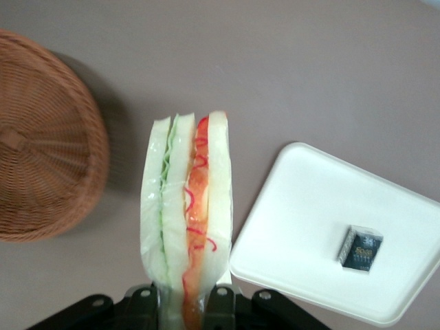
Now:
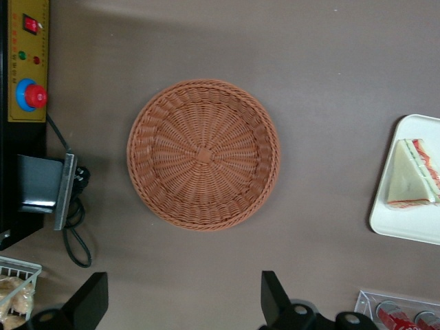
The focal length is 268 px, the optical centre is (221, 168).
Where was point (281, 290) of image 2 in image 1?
on the gripper
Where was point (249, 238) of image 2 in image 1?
[77, 252]
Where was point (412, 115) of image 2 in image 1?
[301, 141]
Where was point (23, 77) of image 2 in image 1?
out of view
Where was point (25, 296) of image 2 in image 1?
out of view
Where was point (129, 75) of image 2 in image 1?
out of view
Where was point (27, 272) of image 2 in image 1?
out of view
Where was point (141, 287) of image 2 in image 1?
out of view
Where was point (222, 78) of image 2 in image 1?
[50, 35]
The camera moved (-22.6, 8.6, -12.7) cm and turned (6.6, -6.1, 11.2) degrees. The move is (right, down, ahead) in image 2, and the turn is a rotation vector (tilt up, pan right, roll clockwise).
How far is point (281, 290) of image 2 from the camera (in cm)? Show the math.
Match in image 1: it moves with the camera, so can't triangulate
Depth by eye ≈ 12.1 cm
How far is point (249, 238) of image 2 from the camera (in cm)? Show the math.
Match in image 1: (77, 252)
Lens distortion: small
With the camera's turn undone = (77, 252) rotated by (-6.6, 6.1, -11.2) degrees = (127, 306)
Shift in x = 127 − 249 = -122 px
Pixels from centre = 127 − 221 = -94 px
Depth = (focal length × move right − pixels from centre × move ahead) ÷ shift = (268 × (-22.6) − (-94) × (-12.7)) ÷ (-122) = (-6056.8 − 1193.8) ÷ (-122) = -7250.6 ÷ (-122) = 59.4 cm
